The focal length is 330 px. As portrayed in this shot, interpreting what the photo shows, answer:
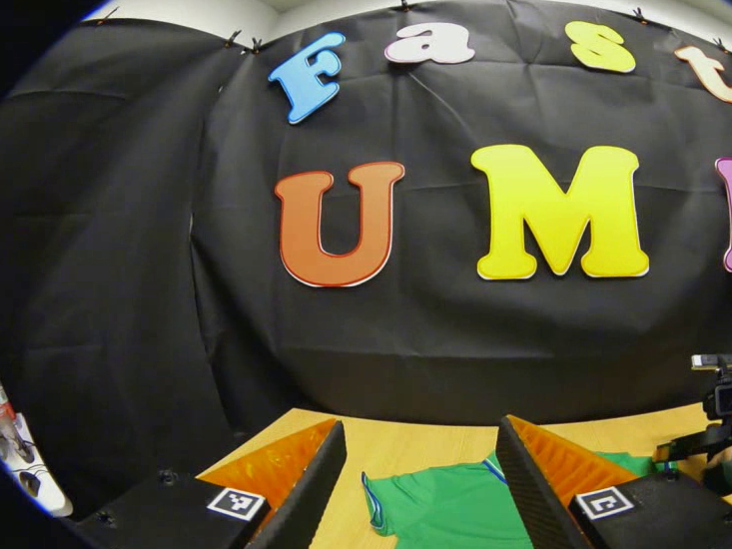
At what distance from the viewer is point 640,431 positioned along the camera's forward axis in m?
0.348

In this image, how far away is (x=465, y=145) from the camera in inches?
22.65

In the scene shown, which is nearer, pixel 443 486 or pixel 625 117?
pixel 443 486

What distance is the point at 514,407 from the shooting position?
1.656ft

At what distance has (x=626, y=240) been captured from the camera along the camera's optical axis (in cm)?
43.7

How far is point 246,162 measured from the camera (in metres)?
0.735

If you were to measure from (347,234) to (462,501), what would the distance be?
1.888 ft

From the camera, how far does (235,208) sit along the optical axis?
719 mm

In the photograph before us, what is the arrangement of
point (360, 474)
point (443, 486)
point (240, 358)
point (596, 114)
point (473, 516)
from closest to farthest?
point (473, 516), point (443, 486), point (360, 474), point (596, 114), point (240, 358)

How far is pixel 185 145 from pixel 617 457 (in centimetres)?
124.8

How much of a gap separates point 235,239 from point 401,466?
0.640 m

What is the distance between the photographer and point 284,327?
0.691m

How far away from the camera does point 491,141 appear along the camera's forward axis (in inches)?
21.93

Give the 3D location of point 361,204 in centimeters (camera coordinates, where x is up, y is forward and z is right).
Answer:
(16.3, 63.9, -1.4)

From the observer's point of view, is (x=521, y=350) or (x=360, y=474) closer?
(x=360, y=474)

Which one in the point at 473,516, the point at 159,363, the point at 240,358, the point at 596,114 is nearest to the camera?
the point at 473,516

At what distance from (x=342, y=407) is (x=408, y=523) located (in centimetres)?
37.8

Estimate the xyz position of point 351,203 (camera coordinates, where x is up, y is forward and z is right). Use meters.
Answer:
(0.167, 0.649, -0.035)

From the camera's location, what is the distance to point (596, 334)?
0.446 m

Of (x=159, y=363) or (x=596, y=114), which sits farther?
(x=159, y=363)

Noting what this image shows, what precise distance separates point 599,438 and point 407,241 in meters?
0.561

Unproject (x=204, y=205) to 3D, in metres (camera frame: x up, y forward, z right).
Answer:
(0.206, 0.741, -0.428)

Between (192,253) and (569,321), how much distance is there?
34.07 inches
